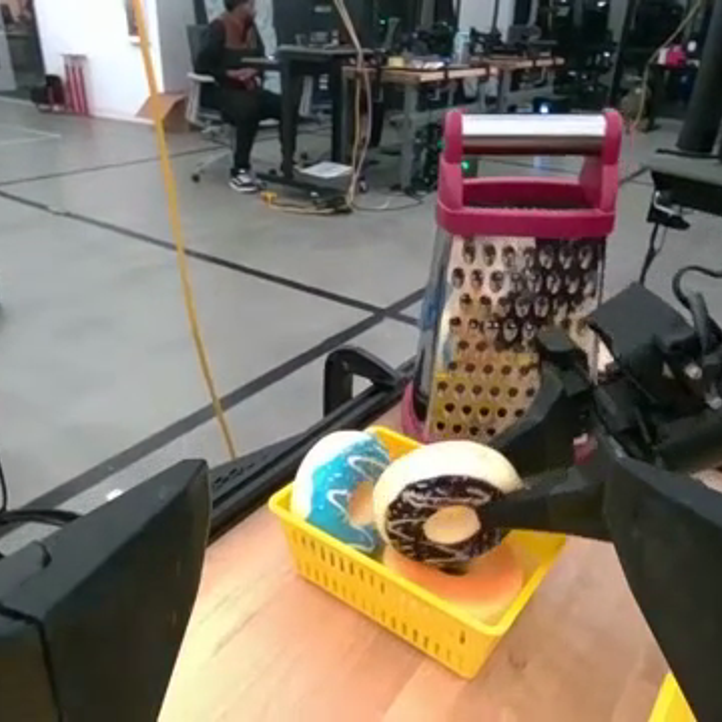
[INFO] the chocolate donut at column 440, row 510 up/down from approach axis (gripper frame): down 13 cm
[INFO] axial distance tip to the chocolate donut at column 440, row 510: 20 cm
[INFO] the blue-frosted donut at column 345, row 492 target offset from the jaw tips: left 1 cm; down 14 cm; forward 24 cm
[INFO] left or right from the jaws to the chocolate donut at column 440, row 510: right
